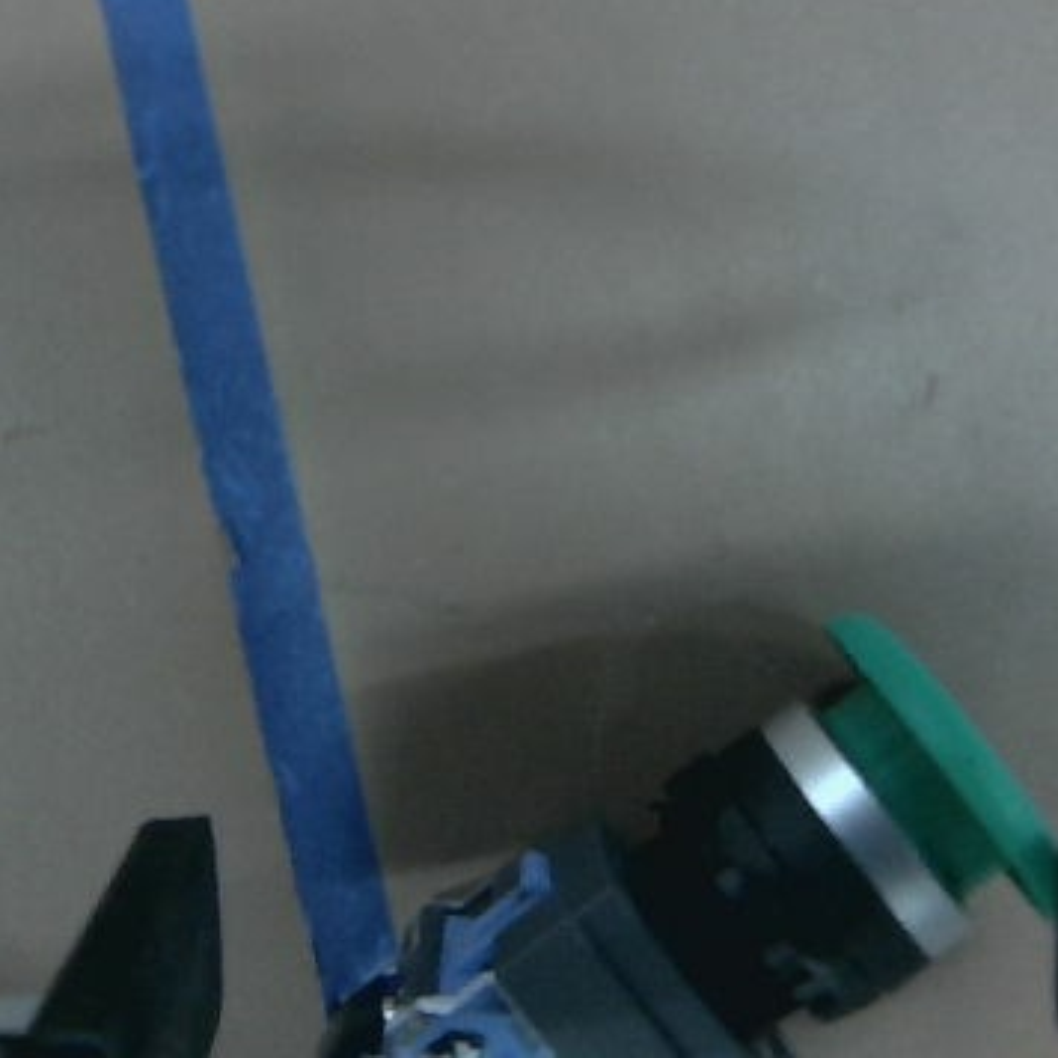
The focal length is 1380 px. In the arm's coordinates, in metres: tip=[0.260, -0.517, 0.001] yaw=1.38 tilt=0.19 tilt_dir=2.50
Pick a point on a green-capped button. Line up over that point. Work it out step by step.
Green-capped button: pixel (836, 848)
Spot straight below the gripper: (626, 844)
Gap right in the picture ≈ 0.020 m
Gap up in the picture ≈ 0.004 m
Picture right, in the arm's axes = (cos(yaw), sin(yaw)) = (cos(1.38), sin(1.38)) = (0.190, 0.982)
Picture up, in the arm's axes = (-sin(yaw), cos(yaw)) = (-0.982, 0.190)
Move = gap right * picture right + gap up * picture up = 0.020 * (0.190, 0.982) + 0.004 * (-0.982, 0.190) = (0.000, 0.020) m
Target = tip + move = (0.260, -0.517) + (0.000, 0.020) = (0.260, -0.497) m
Distance to move = sqrt(0.000^2 + 0.020^2) = 0.02000 m
Already lined up (within 0.02 m)? 0.02000 >= 0.02, so no
